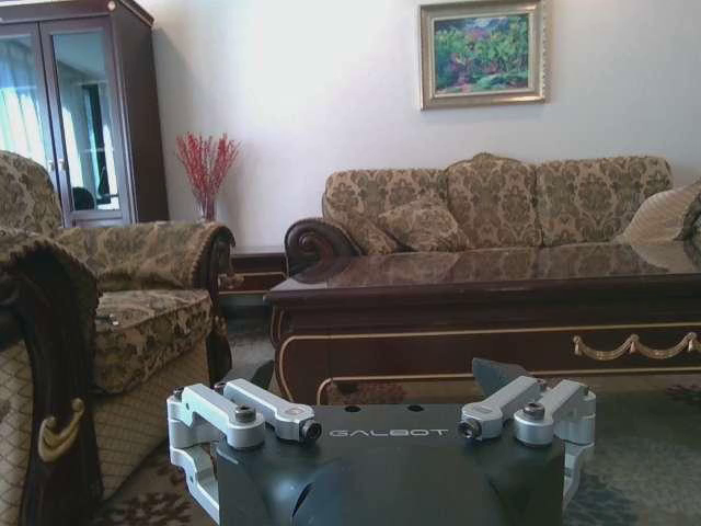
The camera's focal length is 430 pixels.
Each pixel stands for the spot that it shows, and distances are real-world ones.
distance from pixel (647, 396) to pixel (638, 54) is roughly 7.6 ft
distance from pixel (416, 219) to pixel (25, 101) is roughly 8.2 ft
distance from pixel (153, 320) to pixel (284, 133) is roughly 7.0 ft
